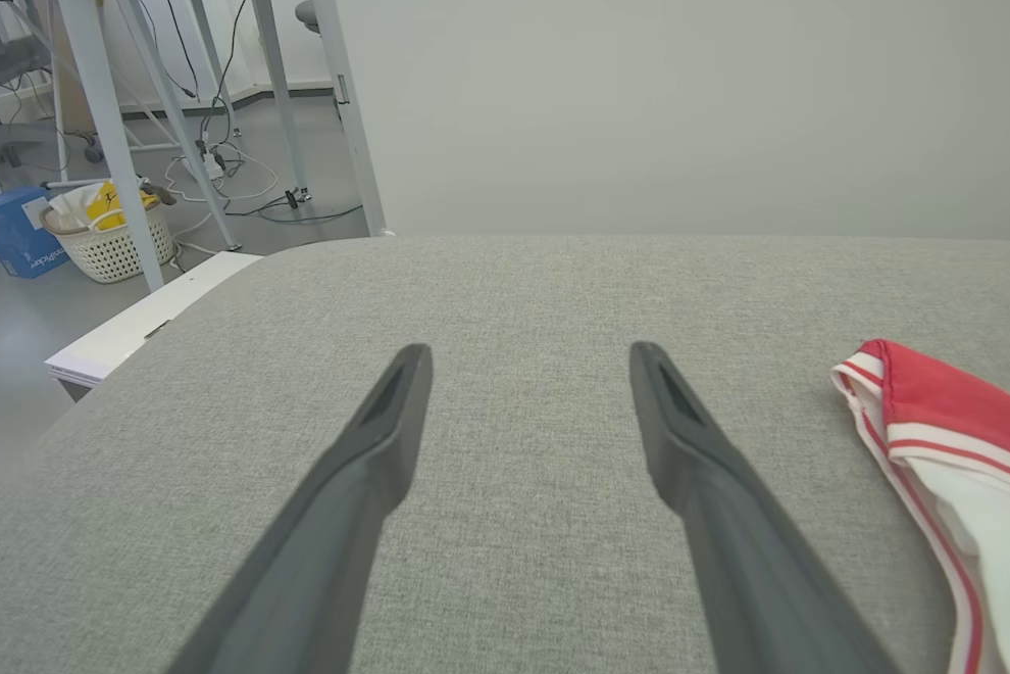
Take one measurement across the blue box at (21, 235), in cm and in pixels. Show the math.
Physical size ≈ 23.0 cm
Opposite edges: (5, 191), (36, 276)
Apparent size = √((36 - 5)² + (276 - 191)²) = 90 px
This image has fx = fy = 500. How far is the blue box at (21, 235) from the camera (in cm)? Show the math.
Depth = focal length · physical size / apparent size = 500 · 23.0 / 90 = 127.8 cm
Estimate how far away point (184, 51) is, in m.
2.148
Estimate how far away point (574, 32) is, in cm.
53.6
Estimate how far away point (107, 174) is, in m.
1.961
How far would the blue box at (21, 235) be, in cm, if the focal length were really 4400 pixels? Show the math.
Depth = focal length · physical size / apparent size = 4400 · 23.0 / 90 = 1124.4 cm
